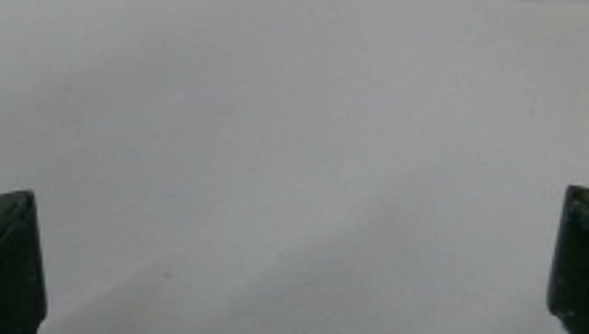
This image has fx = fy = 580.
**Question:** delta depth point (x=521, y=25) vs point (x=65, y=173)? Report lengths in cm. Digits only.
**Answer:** 4.8

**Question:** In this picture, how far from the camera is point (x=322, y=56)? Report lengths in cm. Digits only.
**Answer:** 16.5

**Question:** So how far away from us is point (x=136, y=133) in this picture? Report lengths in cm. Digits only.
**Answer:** 14.3

